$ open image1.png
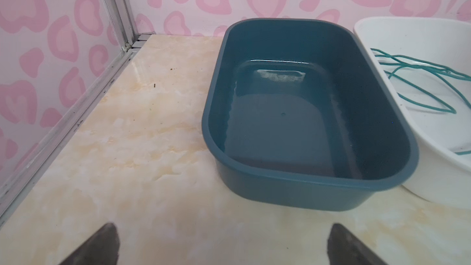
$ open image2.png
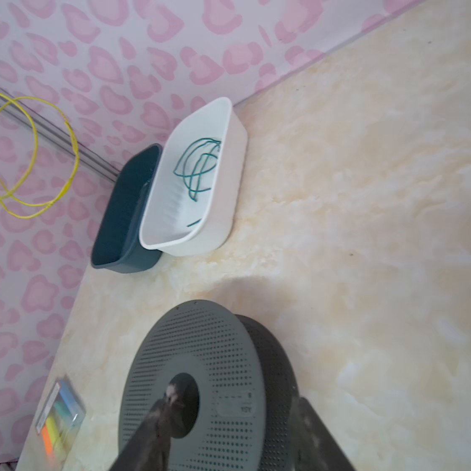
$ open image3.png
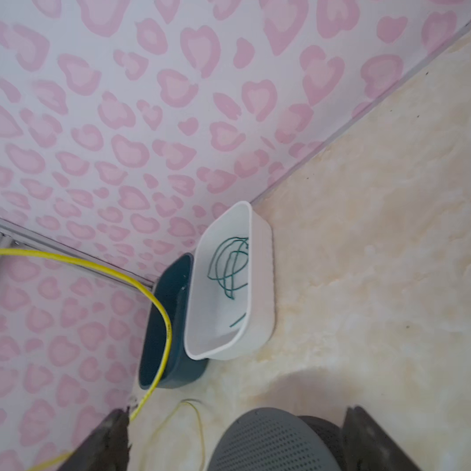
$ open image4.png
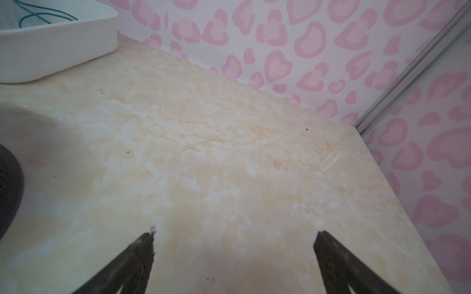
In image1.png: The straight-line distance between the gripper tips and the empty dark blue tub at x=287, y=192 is 3.4 inches.
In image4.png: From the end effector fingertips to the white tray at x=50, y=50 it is 13.6 inches.
